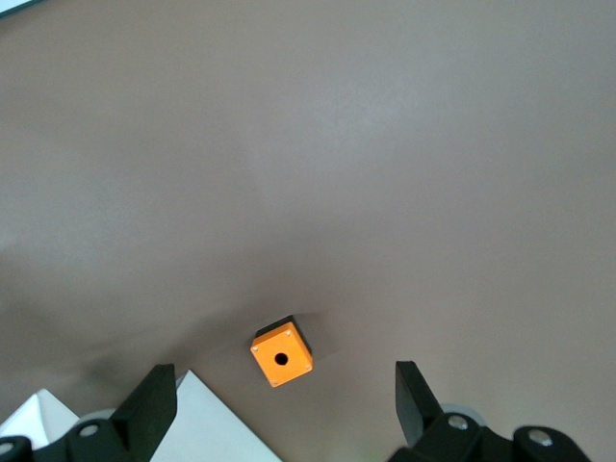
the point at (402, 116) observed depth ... 23 inches.
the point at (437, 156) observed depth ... 23 inches.
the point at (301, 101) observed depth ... 23 inches.
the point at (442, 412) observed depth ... 5 inches.
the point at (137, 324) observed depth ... 26 inches.
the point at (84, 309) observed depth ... 26 inches.
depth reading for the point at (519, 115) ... 23 inches.
